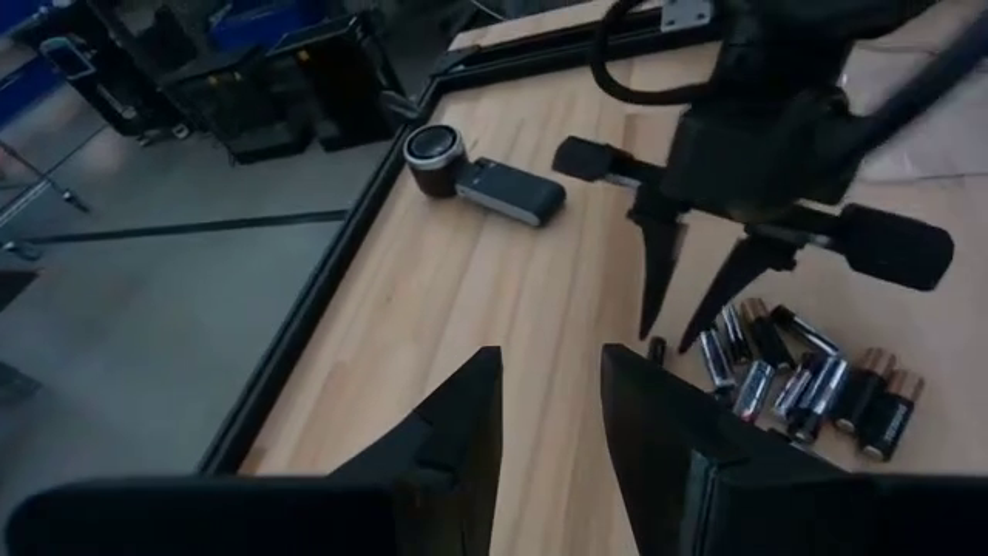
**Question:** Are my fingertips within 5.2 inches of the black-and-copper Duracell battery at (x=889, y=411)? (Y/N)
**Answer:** N

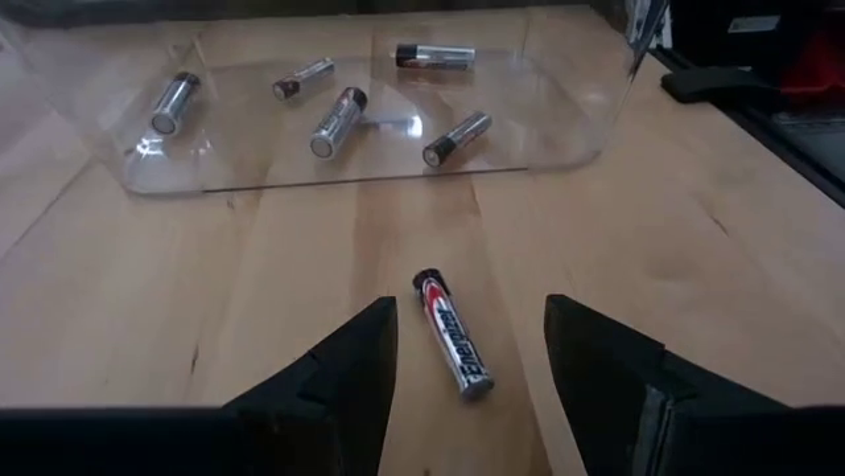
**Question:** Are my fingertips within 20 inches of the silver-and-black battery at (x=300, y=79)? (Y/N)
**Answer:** Y

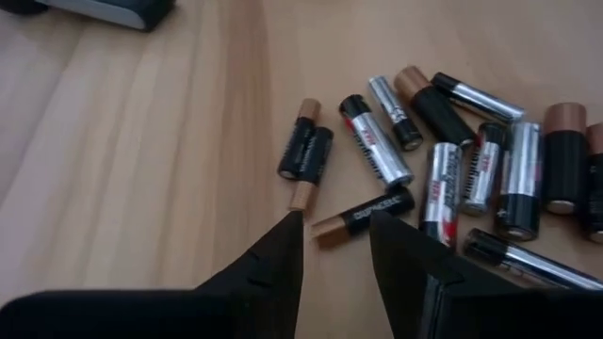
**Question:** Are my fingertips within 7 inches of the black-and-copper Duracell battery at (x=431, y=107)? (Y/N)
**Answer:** Y

